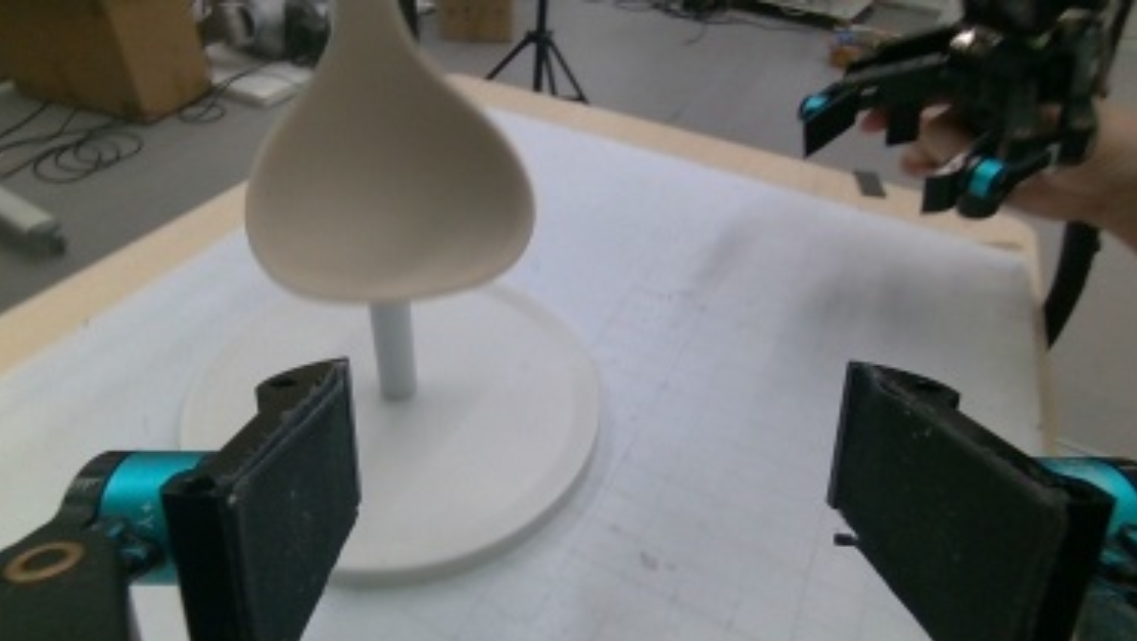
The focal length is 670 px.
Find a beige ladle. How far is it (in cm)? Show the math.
Position in the image: (387, 194)
Opposite edges: (283, 283), (470, 106)
Span in the image = √((470 - 283)² + (283 - 106)²) = 257 px
Physical span ≈ 8.7 cm
Distance from the camera = focal length × physical span / span in the image = 670 × 8.7 / 257 = 22.7 cm
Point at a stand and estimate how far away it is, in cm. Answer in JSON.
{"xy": [537, 38], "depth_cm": 163.9}
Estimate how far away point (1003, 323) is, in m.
0.434
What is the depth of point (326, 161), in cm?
22.4
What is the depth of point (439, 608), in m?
0.271
